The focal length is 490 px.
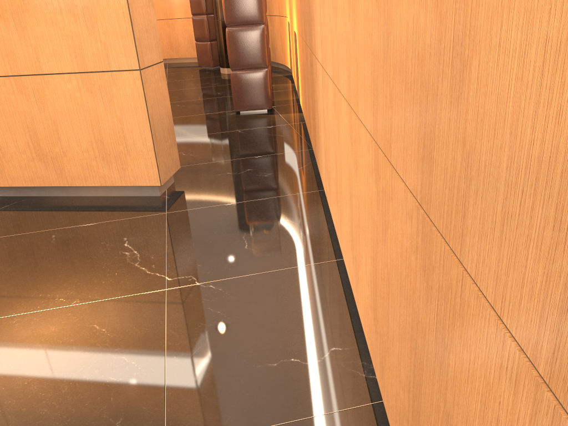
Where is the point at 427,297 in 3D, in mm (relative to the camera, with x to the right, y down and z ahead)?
(292, 172, 1000)

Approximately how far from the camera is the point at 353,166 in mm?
1910

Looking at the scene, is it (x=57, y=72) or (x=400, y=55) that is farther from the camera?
(x=57, y=72)

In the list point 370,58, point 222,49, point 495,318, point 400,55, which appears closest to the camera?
point 495,318

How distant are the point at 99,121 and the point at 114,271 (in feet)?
4.21

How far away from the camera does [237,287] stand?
2.49 m

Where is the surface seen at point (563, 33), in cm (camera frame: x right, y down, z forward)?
(26, -17, 47)

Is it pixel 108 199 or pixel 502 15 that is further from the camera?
pixel 108 199

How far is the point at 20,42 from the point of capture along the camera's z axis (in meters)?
3.32

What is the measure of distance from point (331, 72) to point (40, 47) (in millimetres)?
2139

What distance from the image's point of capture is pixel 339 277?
8.25 ft

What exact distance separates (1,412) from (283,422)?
1.06 meters

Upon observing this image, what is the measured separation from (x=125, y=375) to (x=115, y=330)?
1.08 feet

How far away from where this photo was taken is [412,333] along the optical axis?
1143mm

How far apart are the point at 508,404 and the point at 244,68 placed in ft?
18.3

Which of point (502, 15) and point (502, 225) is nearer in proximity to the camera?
point (502, 15)

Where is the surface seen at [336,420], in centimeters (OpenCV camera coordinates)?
(18, 71, 168)

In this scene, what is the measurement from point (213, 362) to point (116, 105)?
214cm

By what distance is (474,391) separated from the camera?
30.4 inches

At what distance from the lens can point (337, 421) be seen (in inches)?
66.3

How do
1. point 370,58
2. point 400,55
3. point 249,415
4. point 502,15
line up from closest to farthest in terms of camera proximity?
point 502,15, point 400,55, point 370,58, point 249,415

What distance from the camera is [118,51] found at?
3241mm

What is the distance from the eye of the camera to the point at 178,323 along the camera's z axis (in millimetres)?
2251
